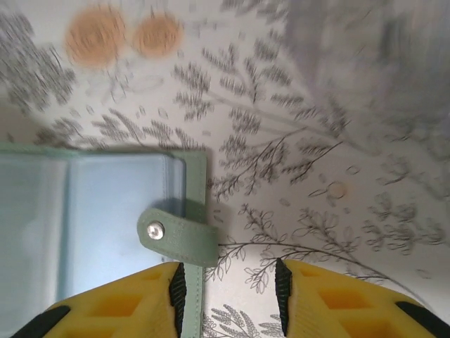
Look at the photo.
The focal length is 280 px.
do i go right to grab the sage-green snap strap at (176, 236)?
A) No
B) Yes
A) No
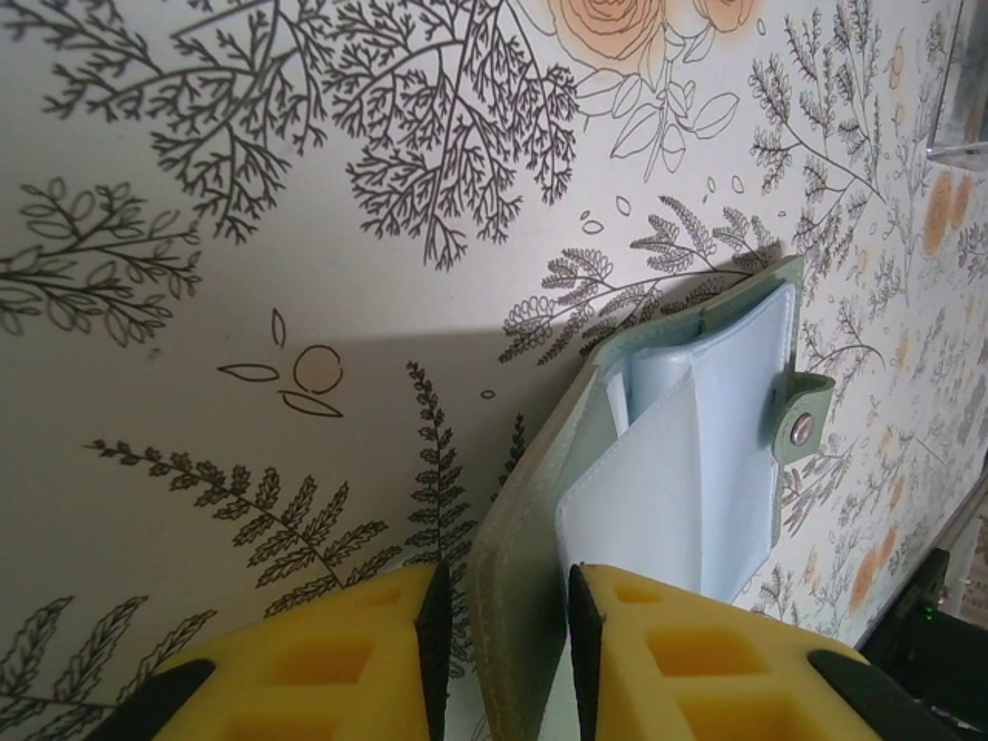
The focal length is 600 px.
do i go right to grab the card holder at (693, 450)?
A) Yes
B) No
A) Yes
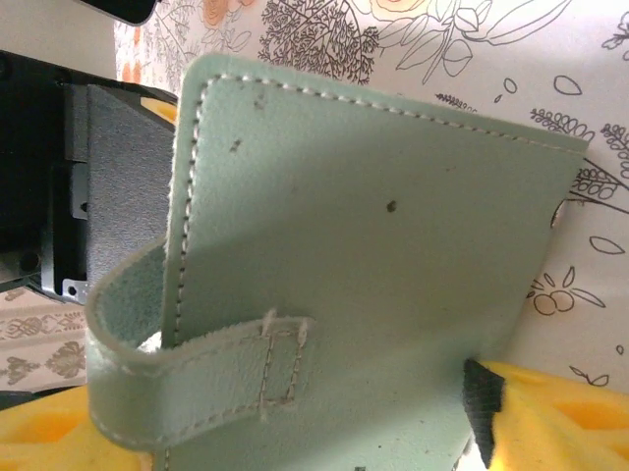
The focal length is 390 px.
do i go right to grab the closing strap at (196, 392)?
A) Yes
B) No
B) No
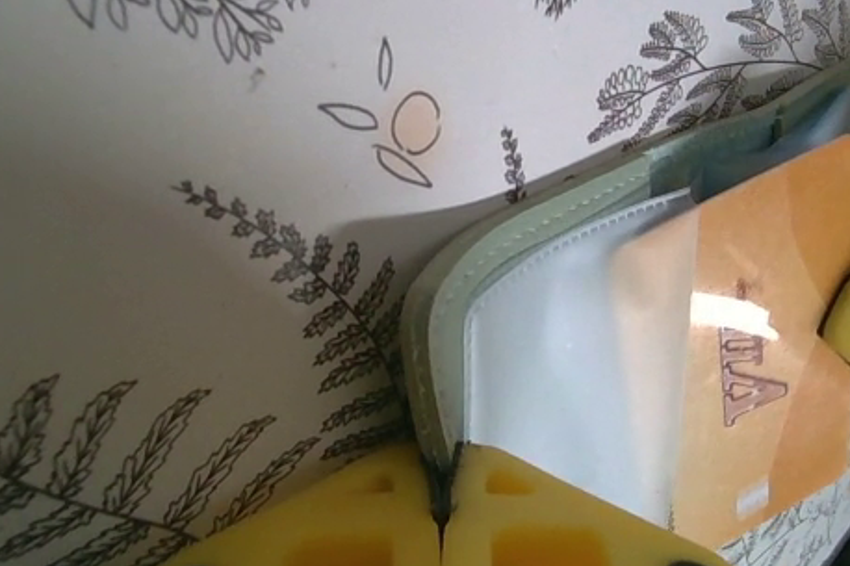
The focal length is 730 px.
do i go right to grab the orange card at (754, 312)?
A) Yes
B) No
A) Yes
